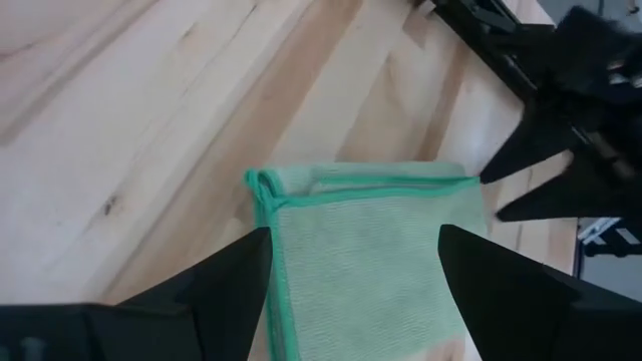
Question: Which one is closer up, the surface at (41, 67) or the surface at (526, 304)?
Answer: The surface at (526, 304)

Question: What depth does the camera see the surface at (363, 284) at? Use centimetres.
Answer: 23.5 cm

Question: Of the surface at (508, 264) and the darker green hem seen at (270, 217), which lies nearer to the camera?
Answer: The surface at (508, 264)

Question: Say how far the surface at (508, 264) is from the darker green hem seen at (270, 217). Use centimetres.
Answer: 15.5 cm

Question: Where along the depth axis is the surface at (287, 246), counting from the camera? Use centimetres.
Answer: 21.4 cm

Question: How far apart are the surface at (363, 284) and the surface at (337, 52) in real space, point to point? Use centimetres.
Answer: 18.5 cm

